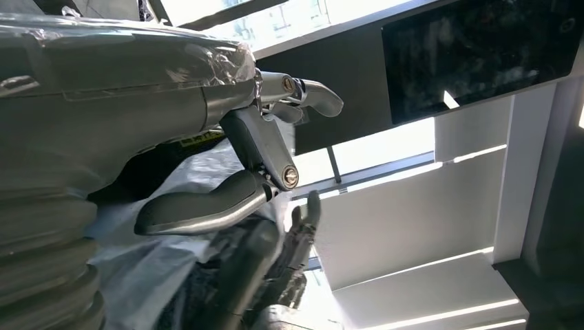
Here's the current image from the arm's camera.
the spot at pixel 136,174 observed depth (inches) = 16.5
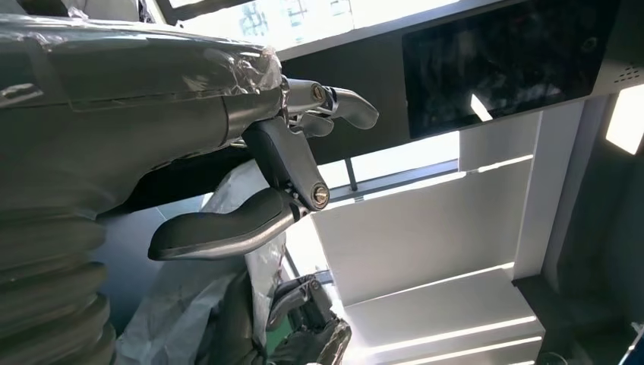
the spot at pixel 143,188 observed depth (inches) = 16.8
